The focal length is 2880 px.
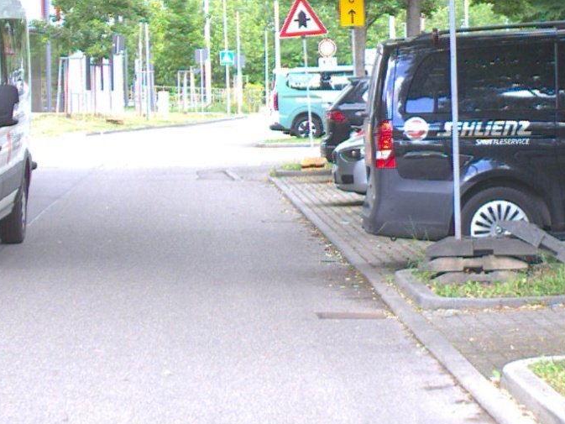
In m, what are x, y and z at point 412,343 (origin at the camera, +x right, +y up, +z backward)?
(0.77, -0.78, -17.21)

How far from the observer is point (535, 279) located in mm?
20111

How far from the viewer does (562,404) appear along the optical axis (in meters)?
12.7

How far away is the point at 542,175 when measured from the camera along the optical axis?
884 inches

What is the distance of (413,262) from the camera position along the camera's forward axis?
2353 centimetres

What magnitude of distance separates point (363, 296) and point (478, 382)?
5644 mm

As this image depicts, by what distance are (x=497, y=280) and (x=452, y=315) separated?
169cm

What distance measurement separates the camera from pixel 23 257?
25.1 m

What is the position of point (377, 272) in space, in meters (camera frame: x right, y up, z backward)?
(0.76, -0.48, -23.02)

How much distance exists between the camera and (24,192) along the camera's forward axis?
83.0 feet

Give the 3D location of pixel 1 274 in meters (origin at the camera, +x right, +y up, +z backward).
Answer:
(-2.25, -0.49, -23.00)

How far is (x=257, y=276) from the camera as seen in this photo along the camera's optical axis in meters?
22.7

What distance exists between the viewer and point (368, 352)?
54.6 ft

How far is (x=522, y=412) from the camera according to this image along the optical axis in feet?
43.1

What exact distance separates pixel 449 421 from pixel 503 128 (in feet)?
30.7
